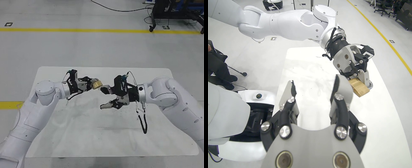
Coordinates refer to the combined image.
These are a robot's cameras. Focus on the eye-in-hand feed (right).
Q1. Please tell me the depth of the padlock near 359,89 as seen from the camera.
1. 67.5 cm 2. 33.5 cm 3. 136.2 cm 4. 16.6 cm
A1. 4

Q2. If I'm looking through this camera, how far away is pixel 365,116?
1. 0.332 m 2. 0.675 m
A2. 1

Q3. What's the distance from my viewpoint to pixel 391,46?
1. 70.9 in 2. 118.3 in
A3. 1

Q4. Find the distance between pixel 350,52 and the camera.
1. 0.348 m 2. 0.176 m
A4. 2

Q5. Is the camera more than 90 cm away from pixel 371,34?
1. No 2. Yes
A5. 2

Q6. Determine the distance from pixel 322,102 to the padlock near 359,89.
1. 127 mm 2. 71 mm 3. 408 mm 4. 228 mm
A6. 4

